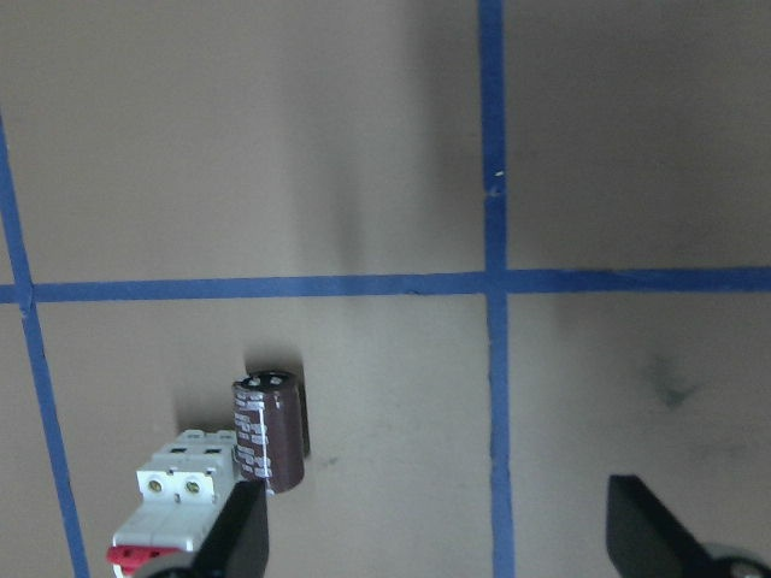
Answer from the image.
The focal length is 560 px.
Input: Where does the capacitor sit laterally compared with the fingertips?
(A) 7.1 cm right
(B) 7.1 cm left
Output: (B) 7.1 cm left
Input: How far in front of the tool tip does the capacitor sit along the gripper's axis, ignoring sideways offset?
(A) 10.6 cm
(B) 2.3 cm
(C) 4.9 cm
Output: (A) 10.6 cm
